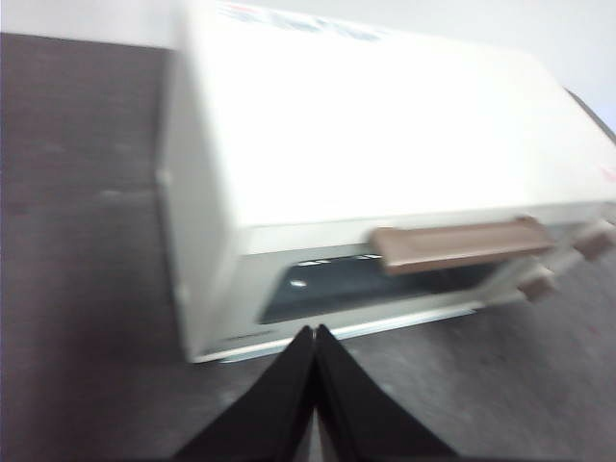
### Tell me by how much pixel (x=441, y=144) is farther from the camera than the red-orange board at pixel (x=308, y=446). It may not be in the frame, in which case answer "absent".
absent

### Is pixel (x=198, y=319) less than 12 cm from the camera? True or false?
False

### i need the depth for pixel (x=18, y=255)
Approximately 37.0 cm

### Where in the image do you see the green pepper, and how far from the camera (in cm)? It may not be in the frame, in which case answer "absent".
absent

### How far from the camera would you say the cream-white toaster oven at pixel (x=384, y=173) is? It may not be in the frame, in which case answer "absent".
Approximately 26.0 cm

